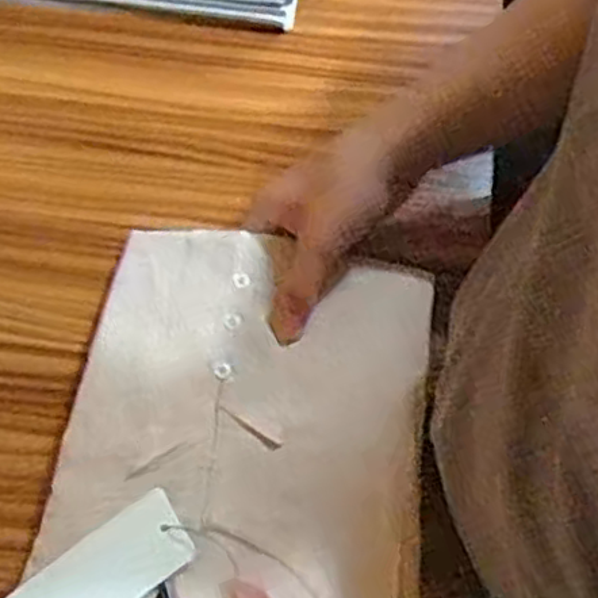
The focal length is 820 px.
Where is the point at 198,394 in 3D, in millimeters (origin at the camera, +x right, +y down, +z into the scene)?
(-59, 56, 490)

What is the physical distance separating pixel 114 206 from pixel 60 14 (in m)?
0.19

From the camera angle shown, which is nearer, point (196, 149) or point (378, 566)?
point (378, 566)

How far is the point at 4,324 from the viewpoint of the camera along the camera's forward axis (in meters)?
0.56

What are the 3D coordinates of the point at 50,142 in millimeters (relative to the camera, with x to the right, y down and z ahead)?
(-185, -116, 605)

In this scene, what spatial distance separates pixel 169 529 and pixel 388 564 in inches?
4.72

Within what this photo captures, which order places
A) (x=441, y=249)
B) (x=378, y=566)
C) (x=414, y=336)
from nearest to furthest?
(x=378, y=566) → (x=414, y=336) → (x=441, y=249)

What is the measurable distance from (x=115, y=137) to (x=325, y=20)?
0.19 metres

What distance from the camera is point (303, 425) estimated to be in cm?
48.5

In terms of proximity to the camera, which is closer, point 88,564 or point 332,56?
point 88,564

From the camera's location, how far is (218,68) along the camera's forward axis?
0.63 metres

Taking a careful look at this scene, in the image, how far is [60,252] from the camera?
1.873 feet

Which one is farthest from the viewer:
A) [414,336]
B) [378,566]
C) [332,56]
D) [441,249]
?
[332,56]

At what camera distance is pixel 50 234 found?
57.7cm

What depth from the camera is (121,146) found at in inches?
23.86

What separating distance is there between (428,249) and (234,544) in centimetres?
23.6

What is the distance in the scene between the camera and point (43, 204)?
586 mm

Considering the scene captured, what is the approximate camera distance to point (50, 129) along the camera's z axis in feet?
2.00

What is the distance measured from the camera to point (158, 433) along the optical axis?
19.04 inches

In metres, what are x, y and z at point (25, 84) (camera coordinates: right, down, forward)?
(-0.211, -0.165, 0.624)

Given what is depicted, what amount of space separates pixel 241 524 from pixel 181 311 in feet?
0.43

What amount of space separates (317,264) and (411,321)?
0.07 m

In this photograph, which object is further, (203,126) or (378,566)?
(203,126)
